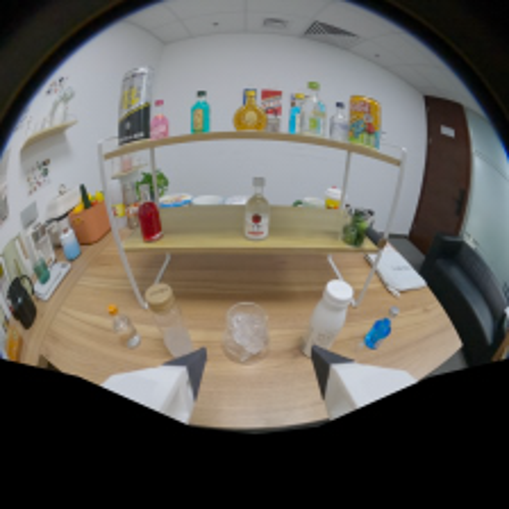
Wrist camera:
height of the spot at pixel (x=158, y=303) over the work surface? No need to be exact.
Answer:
14 cm.
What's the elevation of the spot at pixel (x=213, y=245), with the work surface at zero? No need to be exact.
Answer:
16 cm.
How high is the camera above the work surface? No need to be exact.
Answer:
32 cm.
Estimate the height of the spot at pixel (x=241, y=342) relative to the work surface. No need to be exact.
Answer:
5 cm.
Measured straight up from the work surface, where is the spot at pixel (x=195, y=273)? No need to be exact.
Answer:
0 cm.
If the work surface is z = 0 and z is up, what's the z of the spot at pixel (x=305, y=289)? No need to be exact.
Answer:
0 cm.
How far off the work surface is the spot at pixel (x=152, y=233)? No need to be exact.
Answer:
18 cm.
